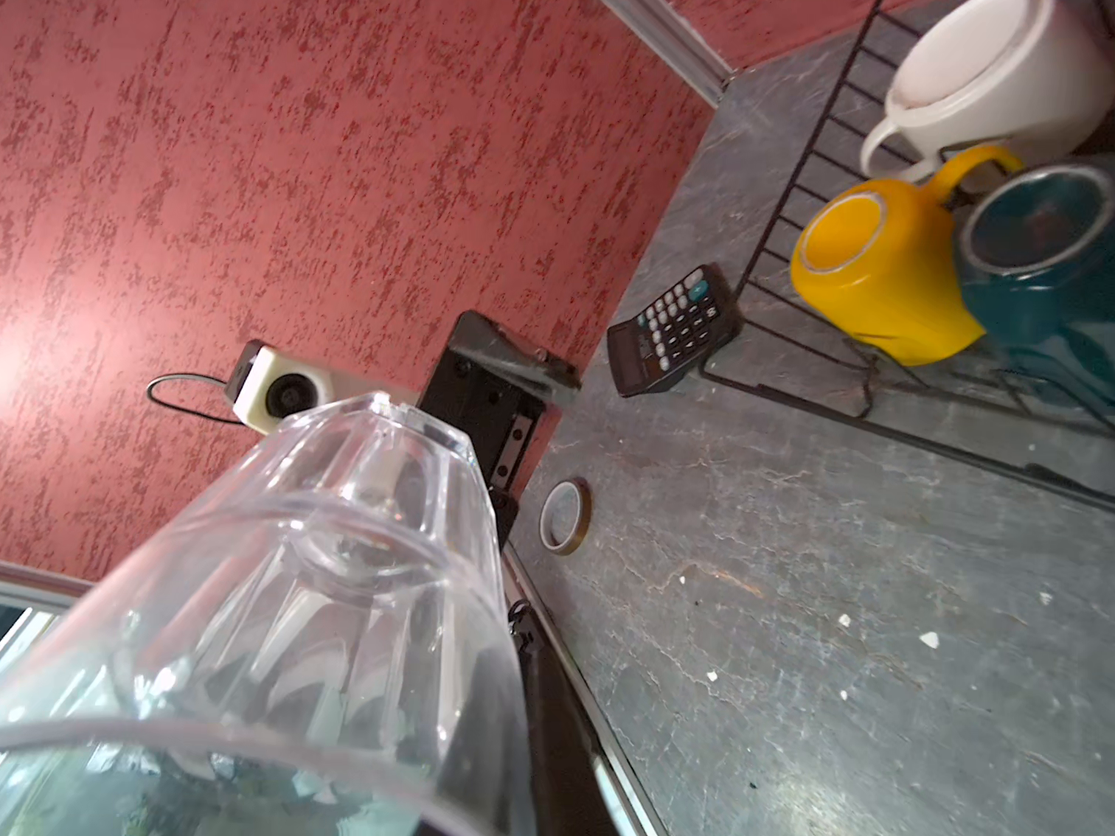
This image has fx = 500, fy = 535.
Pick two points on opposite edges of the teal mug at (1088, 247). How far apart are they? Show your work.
True size ≈ 11.1 cm
Opposite edges: (1088, 157), (1088, 408)
Size in the image = 408 - 157 = 251 px
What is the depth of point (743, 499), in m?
0.443
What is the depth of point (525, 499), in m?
0.767
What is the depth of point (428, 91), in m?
0.653
